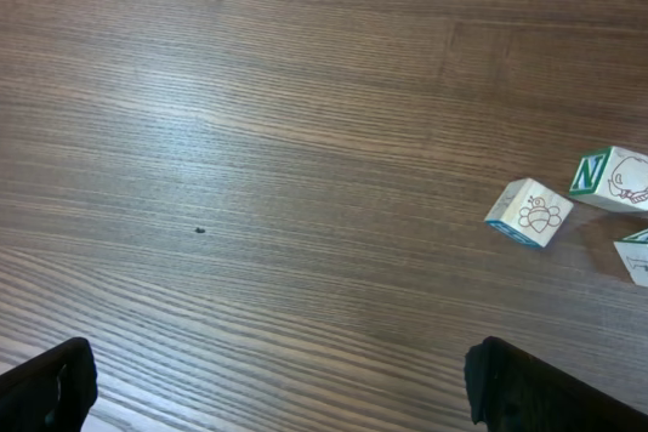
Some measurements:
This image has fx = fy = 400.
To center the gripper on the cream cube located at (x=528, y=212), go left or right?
right

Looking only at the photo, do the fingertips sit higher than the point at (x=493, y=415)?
yes

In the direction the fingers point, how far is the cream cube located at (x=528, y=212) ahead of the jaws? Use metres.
0.136m

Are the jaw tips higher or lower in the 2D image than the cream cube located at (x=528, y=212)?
lower

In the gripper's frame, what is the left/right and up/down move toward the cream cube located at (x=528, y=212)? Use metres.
right 0.140m, down 0.024m

